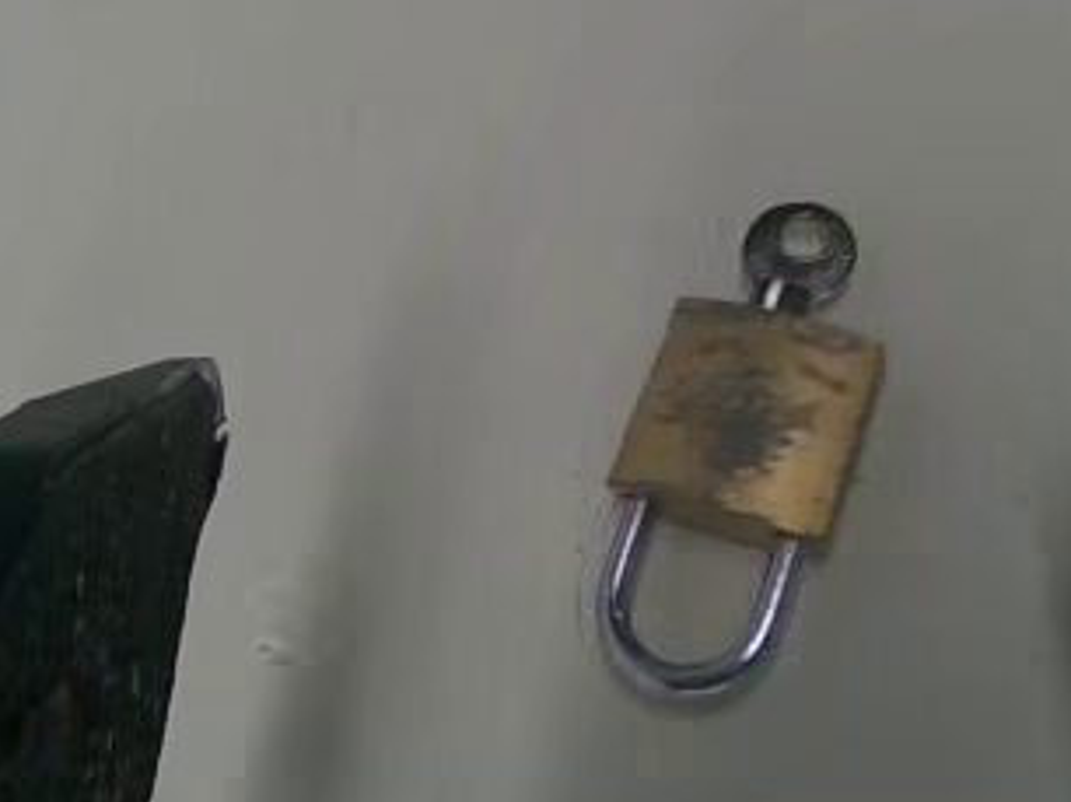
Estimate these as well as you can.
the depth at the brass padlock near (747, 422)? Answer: Maybe 14.4 cm.
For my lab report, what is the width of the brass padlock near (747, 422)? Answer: Something like 2.3 cm.
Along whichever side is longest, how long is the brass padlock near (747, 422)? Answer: Approximately 5.8 cm.
